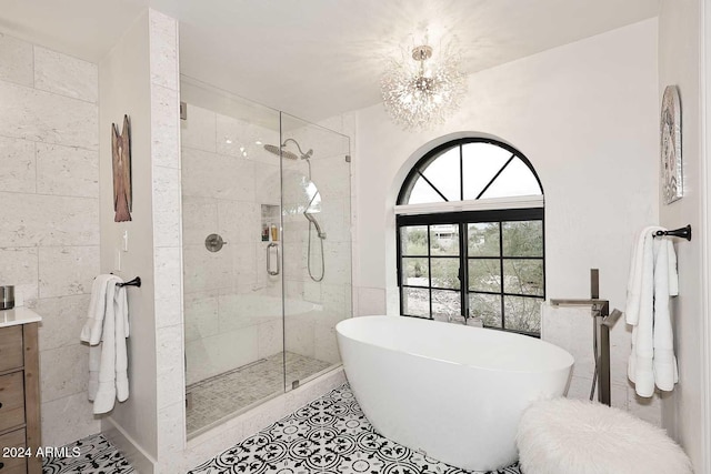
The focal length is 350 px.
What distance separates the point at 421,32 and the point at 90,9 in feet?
6.04

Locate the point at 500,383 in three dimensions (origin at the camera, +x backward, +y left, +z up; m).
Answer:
(-1.72, -0.72, -0.73)

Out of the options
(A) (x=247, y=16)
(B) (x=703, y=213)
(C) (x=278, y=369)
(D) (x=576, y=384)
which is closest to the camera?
(B) (x=703, y=213)

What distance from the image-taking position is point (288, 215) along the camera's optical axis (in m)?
2.97

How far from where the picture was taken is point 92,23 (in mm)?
1980

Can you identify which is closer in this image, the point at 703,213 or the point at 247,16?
the point at 703,213

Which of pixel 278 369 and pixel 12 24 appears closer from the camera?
pixel 12 24

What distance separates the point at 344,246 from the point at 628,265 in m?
2.21

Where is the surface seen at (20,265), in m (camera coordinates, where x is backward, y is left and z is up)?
(-2.14, 2.07, -0.18)

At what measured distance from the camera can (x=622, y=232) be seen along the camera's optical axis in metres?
2.16

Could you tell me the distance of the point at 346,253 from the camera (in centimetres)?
345

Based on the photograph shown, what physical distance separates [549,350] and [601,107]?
1.57m

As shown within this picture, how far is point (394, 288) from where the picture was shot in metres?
3.33

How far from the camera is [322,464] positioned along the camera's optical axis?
80.2 inches

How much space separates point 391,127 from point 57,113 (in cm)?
248

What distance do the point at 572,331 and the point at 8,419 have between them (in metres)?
3.24

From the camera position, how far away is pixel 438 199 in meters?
3.17

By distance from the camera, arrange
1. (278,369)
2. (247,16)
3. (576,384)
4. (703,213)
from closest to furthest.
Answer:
(703,213) < (247,16) < (576,384) < (278,369)

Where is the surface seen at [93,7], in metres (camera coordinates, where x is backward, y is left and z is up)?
(-1.83, 1.39, 1.22)

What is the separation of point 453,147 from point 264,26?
181 cm

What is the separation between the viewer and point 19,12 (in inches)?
73.8

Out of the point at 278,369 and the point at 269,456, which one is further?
the point at 278,369

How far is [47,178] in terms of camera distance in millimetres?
2254
